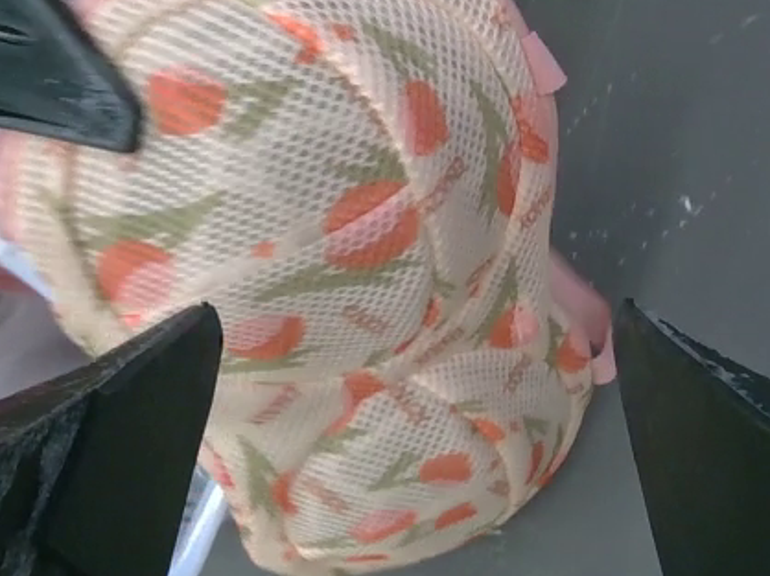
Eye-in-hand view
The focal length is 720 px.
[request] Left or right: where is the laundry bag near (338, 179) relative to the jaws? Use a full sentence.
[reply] Measured against the claw, the laundry bag near (338, 179) lies left.
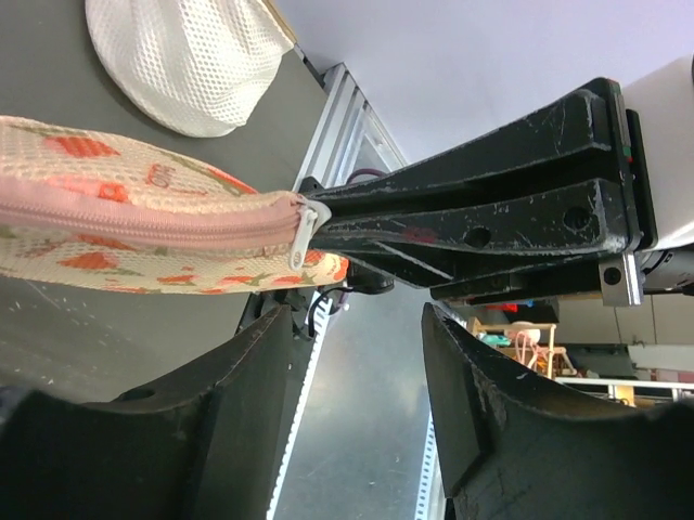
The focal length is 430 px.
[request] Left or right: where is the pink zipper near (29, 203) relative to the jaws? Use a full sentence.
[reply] Measured against the claw, the pink zipper near (29, 203) lies left.
